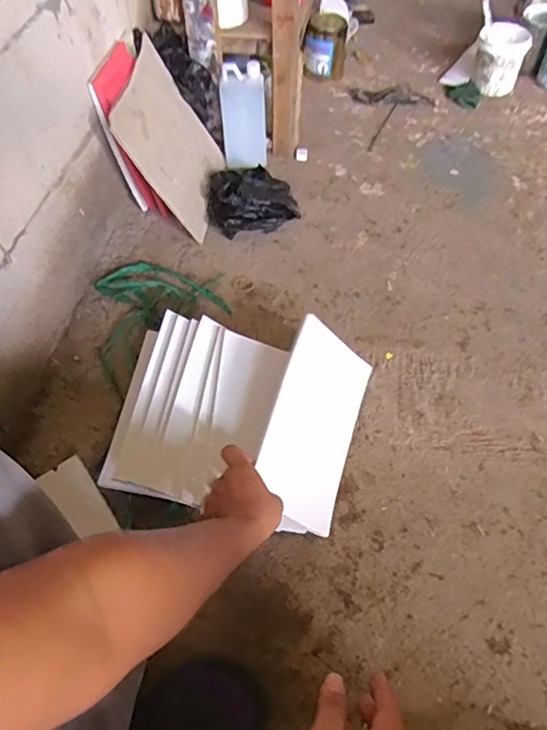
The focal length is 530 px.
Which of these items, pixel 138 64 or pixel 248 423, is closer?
pixel 248 423

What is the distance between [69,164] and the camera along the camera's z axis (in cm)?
88.8

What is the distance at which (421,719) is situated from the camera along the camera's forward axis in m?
0.622

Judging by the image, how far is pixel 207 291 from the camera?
0.995 metres

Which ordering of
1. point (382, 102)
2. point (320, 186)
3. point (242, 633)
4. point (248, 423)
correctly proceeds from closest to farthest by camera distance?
point (242, 633) < point (248, 423) < point (320, 186) < point (382, 102)

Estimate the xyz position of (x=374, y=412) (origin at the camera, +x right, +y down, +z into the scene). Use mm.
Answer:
(163, 77, 854)

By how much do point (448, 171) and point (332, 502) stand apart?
81.6 cm

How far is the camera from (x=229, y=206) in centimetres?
106.5

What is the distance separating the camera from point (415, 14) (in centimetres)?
157.2

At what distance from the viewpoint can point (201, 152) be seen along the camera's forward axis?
111.3cm

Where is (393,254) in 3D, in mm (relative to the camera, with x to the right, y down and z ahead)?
(235, -216, 1043)

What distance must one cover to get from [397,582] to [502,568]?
0.146m

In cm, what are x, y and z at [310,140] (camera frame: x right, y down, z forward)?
(8.5, -51.9, 123.0)

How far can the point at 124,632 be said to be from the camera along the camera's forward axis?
1.158 feet

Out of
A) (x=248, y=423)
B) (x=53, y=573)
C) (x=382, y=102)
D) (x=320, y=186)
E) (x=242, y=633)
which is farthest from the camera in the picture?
(x=382, y=102)

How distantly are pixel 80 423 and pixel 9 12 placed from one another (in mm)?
574

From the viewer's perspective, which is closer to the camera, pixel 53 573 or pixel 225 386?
pixel 53 573

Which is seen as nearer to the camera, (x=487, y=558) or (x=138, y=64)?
(x=487, y=558)

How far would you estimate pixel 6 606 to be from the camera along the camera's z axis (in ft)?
0.972

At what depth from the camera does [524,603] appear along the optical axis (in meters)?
0.692

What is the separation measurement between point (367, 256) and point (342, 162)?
291 mm

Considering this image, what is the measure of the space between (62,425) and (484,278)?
79.5 cm

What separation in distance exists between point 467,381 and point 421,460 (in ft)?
0.571
